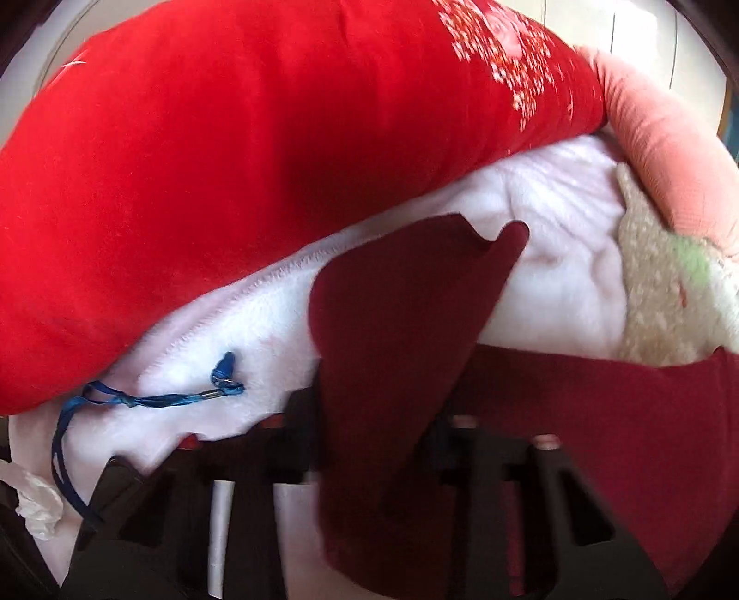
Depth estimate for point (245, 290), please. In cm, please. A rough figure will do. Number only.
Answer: 14
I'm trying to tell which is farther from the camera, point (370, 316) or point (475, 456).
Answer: point (370, 316)
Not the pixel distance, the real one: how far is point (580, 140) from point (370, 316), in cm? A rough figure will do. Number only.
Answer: 44
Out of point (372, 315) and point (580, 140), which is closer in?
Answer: point (372, 315)
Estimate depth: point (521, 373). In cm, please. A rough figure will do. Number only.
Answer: 11
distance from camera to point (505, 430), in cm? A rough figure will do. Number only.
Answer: 10
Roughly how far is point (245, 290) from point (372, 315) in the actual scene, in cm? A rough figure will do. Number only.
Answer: 7
